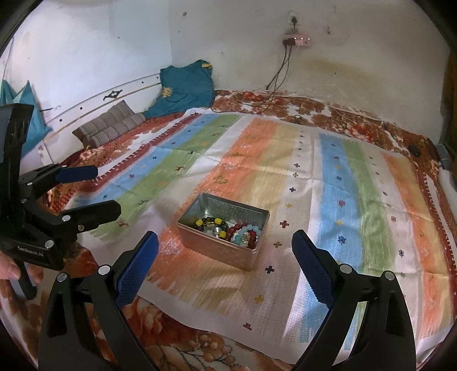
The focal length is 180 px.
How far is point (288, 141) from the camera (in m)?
0.633
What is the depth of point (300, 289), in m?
0.229
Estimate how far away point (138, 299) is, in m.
0.198
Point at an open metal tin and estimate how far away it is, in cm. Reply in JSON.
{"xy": [217, 251], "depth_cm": 27.7}
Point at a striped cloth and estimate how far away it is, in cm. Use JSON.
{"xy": [328, 183], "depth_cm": 44.2}
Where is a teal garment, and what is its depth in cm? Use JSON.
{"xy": [183, 86], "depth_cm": 101.7}
